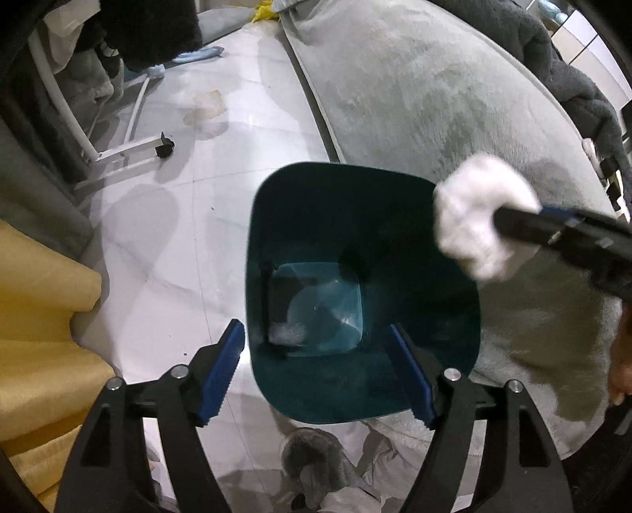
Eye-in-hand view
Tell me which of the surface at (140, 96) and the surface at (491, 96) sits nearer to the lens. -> surface at (491, 96)
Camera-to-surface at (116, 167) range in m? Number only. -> 0.439
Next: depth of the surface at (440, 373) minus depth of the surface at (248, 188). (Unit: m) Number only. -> -0.424
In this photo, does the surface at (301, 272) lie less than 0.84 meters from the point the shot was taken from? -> Yep
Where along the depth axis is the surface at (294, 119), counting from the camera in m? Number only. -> 0.578
